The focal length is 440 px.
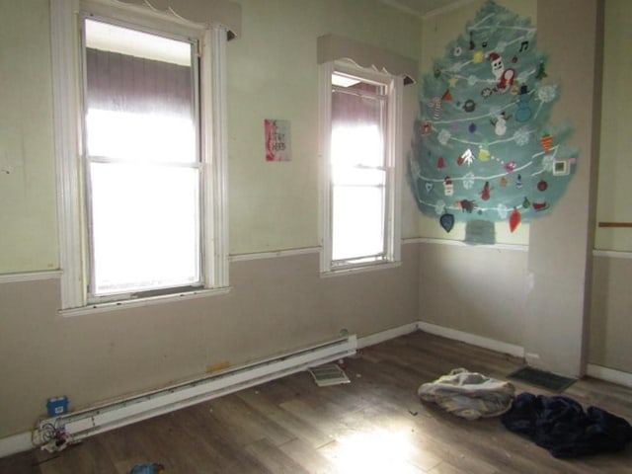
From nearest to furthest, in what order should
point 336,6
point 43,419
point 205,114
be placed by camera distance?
point 43,419, point 205,114, point 336,6

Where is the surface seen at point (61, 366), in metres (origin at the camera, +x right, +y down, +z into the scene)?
(-1.36, 0.70, 2.36)

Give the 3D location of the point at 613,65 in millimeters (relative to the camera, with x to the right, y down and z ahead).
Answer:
(2080, -1197, 3068)

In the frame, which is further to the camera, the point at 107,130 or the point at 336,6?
the point at 336,6

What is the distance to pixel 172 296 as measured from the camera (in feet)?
8.95

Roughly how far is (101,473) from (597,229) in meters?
3.45

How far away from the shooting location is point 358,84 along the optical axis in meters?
3.80

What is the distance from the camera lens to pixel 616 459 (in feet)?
7.35

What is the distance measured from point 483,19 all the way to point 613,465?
3.32 m

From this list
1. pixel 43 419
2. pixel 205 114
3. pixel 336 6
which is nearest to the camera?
pixel 43 419

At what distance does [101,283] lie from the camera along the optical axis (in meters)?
2.55

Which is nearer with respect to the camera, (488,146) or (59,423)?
(59,423)

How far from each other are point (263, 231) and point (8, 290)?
1.52 meters

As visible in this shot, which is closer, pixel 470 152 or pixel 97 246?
pixel 97 246

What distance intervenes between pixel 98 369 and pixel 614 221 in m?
3.50

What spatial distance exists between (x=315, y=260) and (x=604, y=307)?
6.99ft

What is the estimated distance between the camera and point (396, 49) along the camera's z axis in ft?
12.9

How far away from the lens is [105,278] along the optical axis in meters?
2.57

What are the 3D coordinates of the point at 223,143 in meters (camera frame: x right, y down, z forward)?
(-0.60, -0.61, 2.87)

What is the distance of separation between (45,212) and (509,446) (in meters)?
2.74

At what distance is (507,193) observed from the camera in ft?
11.8

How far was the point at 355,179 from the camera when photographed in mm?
3785

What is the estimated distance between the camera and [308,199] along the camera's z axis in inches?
133
